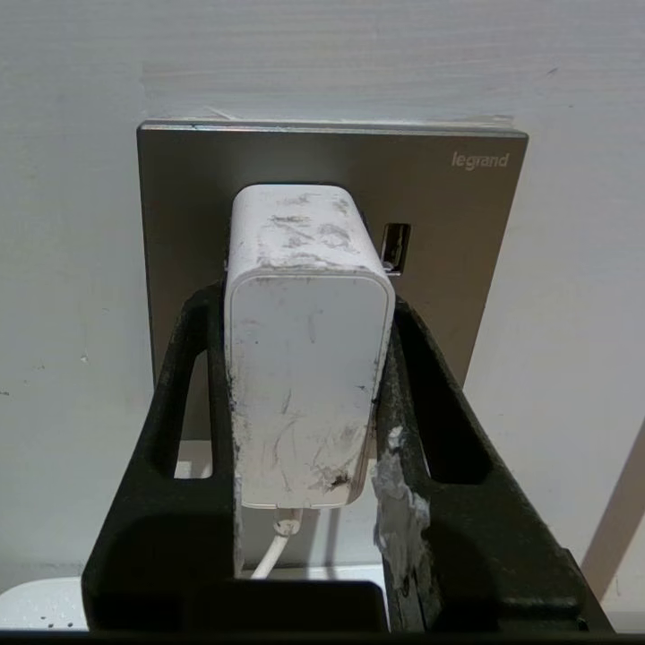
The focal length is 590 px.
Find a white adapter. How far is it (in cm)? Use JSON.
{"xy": [307, 357], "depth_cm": 10.8}
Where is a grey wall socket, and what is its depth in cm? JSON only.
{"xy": [460, 233], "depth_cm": 14.2}
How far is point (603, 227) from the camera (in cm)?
14.9
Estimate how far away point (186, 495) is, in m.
0.08
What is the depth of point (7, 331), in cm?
16.0
